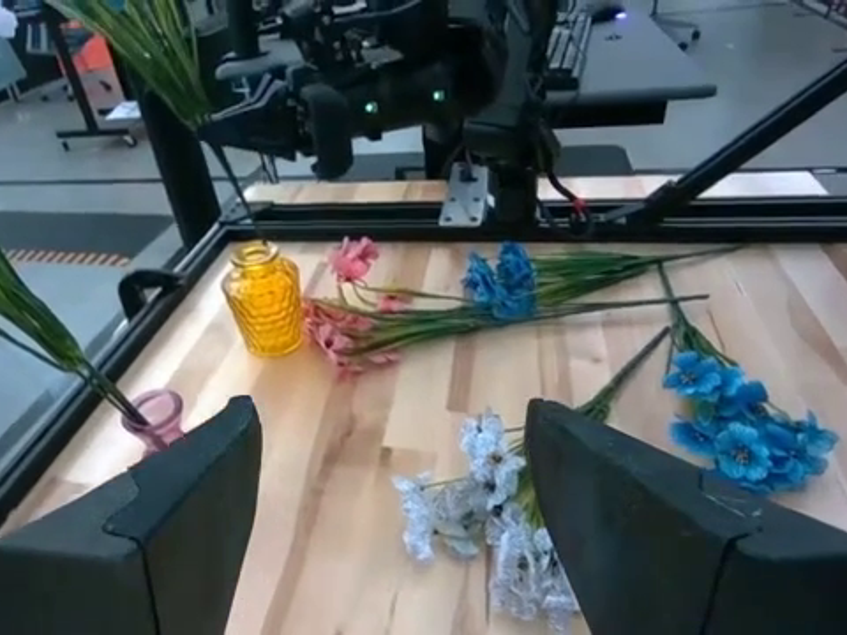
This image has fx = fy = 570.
If arms enter from the left and right edges of the photo and the nearer arm always does the grasp, should the right arm take the yellow vase at <262, 281>? Answer in JSON.
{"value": "no"}
If the picture were mirrored top-to-bottom, would the pink vase at <159, 403> then sit nearer the bottom edge than the yellow vase at <262, 281>? Answer in JSON.
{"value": "no"}
With view-space z negative in front of the camera, would the yellow vase at <262, 281> or the pink vase at <159, 403> have a z of smaller magnitude? Answer the pink vase at <159, 403> or the yellow vase at <262, 281>. Answer in JSON.
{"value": "the pink vase"}
If this photo were printed across a two-page spread, which page would the pink vase at <159, 403> be on, left or right? Answer in JSON.
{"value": "left"}
Would a leftward sideways sweep of the gripper, in the camera's view, be the direction that could clip the yellow vase at <262, 281>? Answer in JSON.
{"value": "yes"}
A scanner reads this picture one horizontal line at a time, beginning with the top line. Which of the pink vase at <159, 403> or the yellow vase at <262, 281> does it reach first? Answer in JSON.
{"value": "the yellow vase"}
